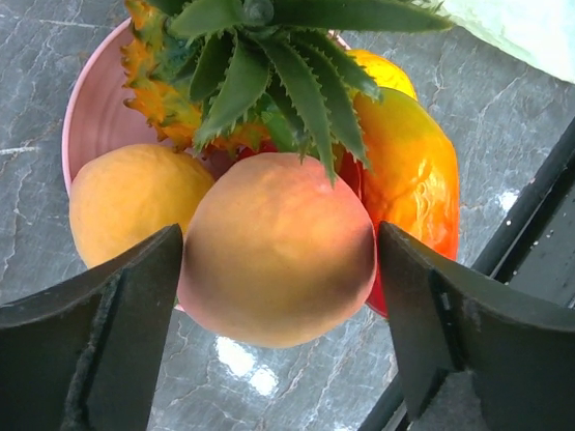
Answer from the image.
Please check if the fingers are aligned to the pineapple located at (232,60) within 3 cm.
1. Yes
2. No
Answer: 2. No
How much do the fingers need to go left or right to get in line with the yellow fruit located at (138,190)?
1. right by 6.3 cm
2. left by 6.3 cm
Answer: 2. left by 6.3 cm
Distance of the pineapple located at (232,60) from the lens?
1. 10.2 cm
2. 5.4 cm
Answer: 1. 10.2 cm
How far is the yellow fruit located at (138,190) from where the picture was taken?
1. 10.5 cm
2. 18.2 cm
Answer: 2. 18.2 cm
